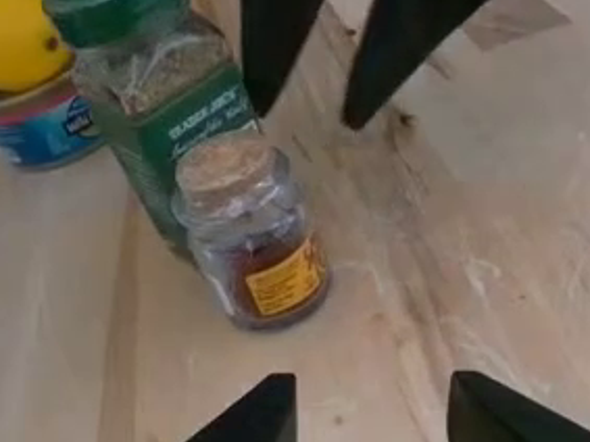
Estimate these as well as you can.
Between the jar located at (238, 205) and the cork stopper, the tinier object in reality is the cork stopper.
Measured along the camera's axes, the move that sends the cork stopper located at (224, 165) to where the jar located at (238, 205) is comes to 5 mm right, 12 mm down and 2 mm back.
